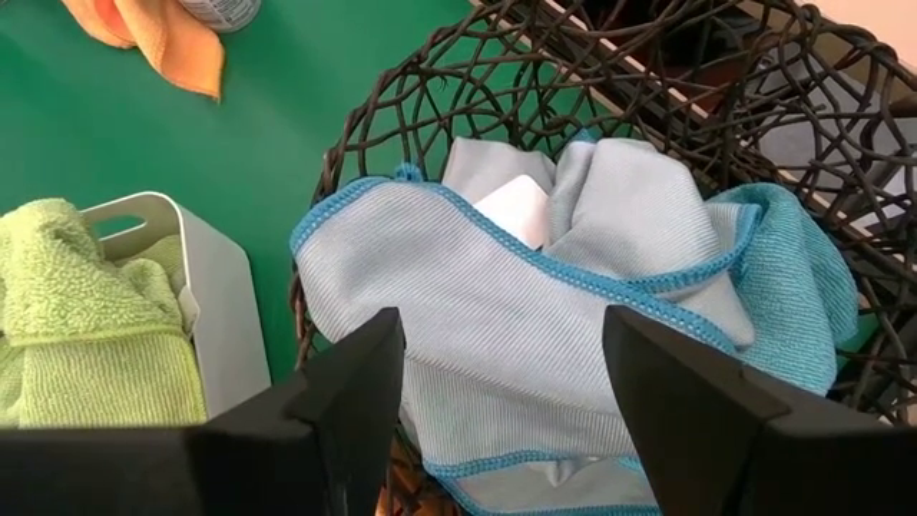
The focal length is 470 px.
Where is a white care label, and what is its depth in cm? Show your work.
Location: (513, 207)
Endpoints: (498, 189), (547, 226)
Span in pixels = √((547 - 498)² + (226 - 189)²) = 61 px
Physical span ≈ 2.9 cm
Distance from the camera = focal length · physical span / span in pixels = 470 · 2.9 / 61 = 22.3 cm
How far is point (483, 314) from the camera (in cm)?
16.3
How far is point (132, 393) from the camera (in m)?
0.210
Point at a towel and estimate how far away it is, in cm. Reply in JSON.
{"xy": [151, 26], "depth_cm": 33.0}
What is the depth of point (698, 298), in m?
0.158
